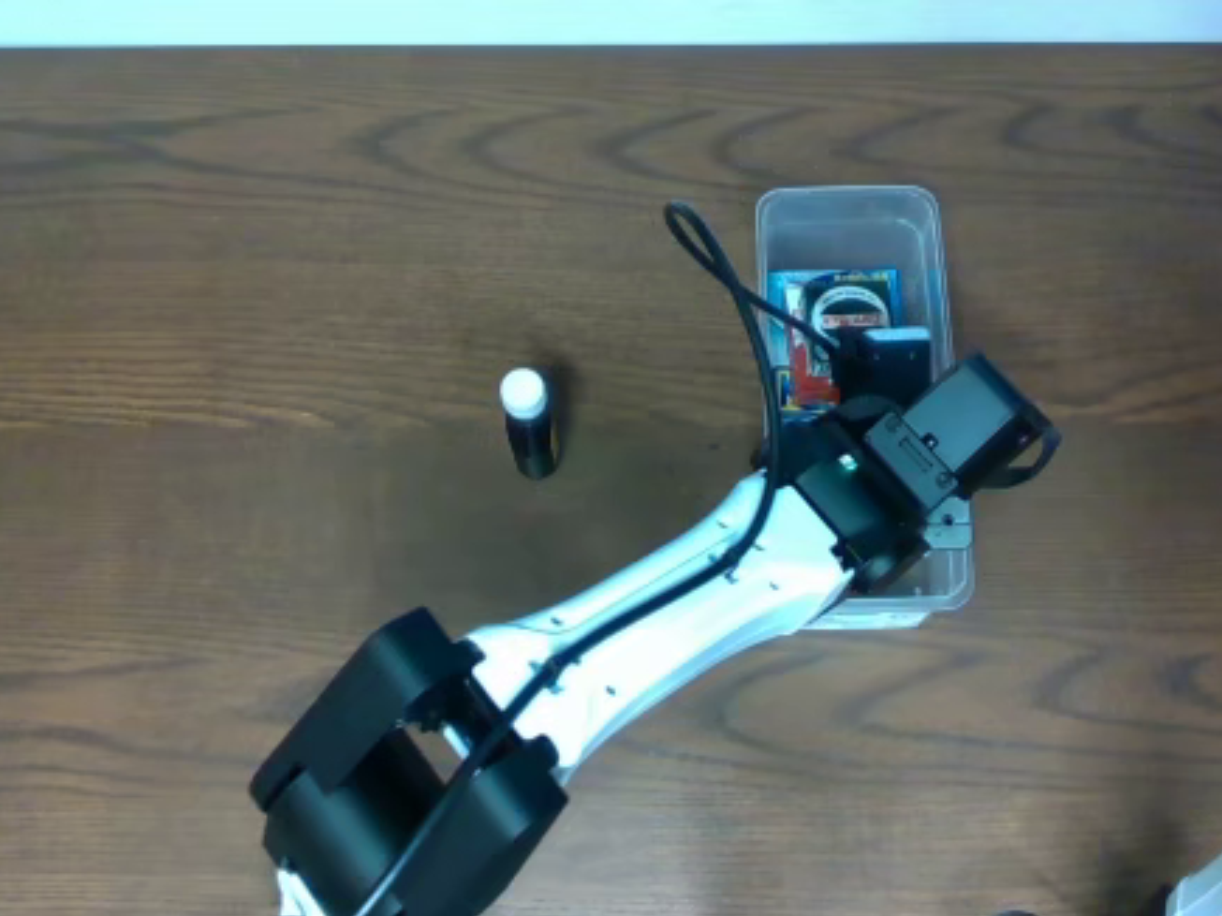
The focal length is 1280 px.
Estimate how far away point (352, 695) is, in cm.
46.1
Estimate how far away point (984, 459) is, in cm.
62.8
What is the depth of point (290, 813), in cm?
48.5
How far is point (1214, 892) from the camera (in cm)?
66.6
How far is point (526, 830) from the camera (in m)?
0.437
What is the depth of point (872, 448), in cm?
62.5
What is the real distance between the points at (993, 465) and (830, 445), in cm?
10.0
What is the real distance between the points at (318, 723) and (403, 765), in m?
0.043
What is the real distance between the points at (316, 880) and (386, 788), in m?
0.043
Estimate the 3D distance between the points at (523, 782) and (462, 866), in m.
0.036
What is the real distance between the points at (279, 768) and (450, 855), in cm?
8.4
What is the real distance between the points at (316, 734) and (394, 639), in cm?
5.2
